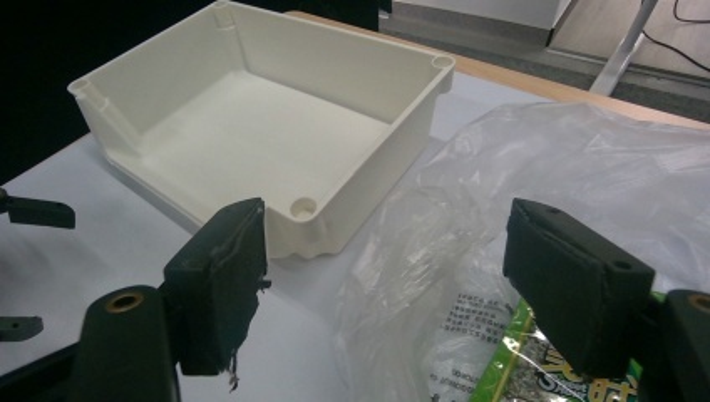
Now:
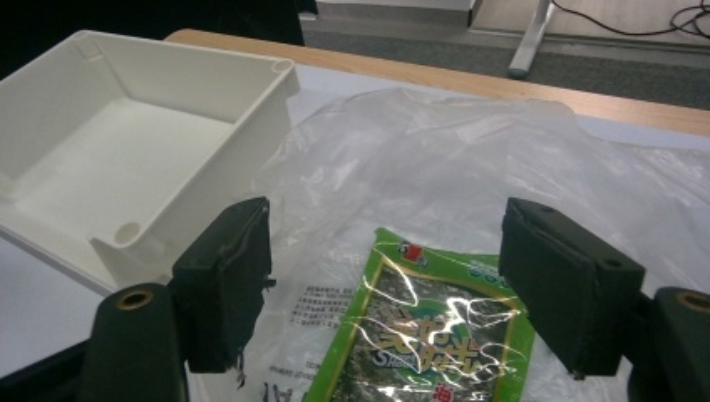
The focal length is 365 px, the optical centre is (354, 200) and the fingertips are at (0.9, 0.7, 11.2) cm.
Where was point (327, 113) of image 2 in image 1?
[500, 117]
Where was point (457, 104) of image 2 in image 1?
[658, 129]
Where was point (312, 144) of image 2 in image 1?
[482, 147]
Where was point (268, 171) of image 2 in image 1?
[435, 168]
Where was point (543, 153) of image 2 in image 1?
out of view
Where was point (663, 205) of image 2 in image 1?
out of view
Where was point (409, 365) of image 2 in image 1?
[576, 395]
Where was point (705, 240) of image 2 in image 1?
out of view
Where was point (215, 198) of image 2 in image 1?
[368, 186]
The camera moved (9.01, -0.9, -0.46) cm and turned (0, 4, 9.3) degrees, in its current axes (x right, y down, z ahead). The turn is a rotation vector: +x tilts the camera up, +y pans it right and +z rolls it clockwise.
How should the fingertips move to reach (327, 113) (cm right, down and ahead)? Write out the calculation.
Same point in image 1: (500, 117)
Lens distortion: small
Without the rotation = (500, 117) rotated by (0, -4, -9.3) degrees = (457, 99)
Parallax in x = 457 - 327 = 130 px
Pixels from centre = 457 - 354 = 103 px
Depth = (focal length * move right - pixels from centre * move ahead) / parallax = (365 * 9.01 - 103 * (-0.46)) / 130 = (3288.65 - (-47.38)) / 130 = 3336.03 / 130 = 25.7 cm
Right of the camera = (x - centre x) * depth / focal length = (327 - 354) * 25.7 / 365 = -1.9 cm
Down from the camera = (y - centre y) * depth / focal length = (113 - 200) * 25.7 / 365 = -6.1 cm
From the fingertips = (right, down, depth) - fingertips = (-1.9, -6.1, 25.7) - (0.9, 0.7, 11.2) = (-2.8, -6.8, 14.5) cm
Between the fingers? no
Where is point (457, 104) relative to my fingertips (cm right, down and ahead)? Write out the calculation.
Same point in image 1: (658, 129)
Lens distortion: small
Without the rotation = (658, 129) rotated by (0, -4, -9.3) degrees = (603, 89)
Parallax in x = 603 - 457 = 146 px
Pixels from centre = 603 - 354 = 249 px
Depth = (focal length * move right - pixels from centre * move ahead) / parallax = (365 * 9.01 - 249 * (-0.46)) / 146 = (3288.65 - (-114.54)) / 146 = 3403.19 / 146 = 23.3 cm
Right of the camera = (x - centre x) * depth / focal length = (457 - 354) * 23.3 / 365 = 6.6 cm
Down from the camera = (y - centre y) * depth / focal length = (104 - 200) * 23.3 / 365 = -6.1 cm
From the fingertips = (right, down, depth) - fingertips = (6.6, -6.1, 23.3) - (0.9, 0.7, 11.2) = (5.7, -6.8, 12.1) cm
Between the fingers? no
